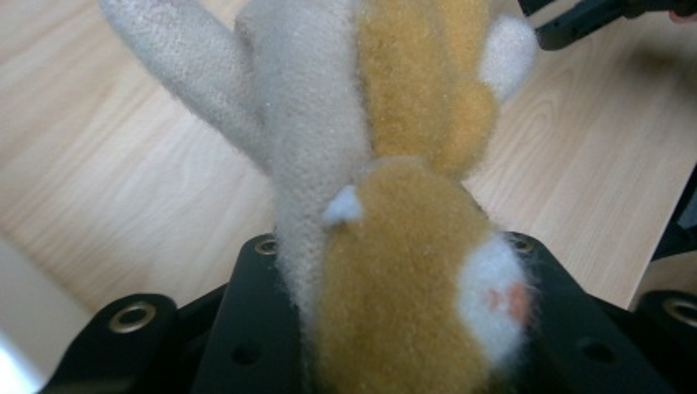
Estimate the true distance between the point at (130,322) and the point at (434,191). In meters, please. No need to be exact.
0.06 meters
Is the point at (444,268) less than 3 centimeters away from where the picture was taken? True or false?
False
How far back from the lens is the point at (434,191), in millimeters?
68 millimeters
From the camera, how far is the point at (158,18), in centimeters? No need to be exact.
8 centimeters
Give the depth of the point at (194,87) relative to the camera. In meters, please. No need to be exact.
0.08 meters
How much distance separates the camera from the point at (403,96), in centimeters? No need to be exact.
8 centimeters
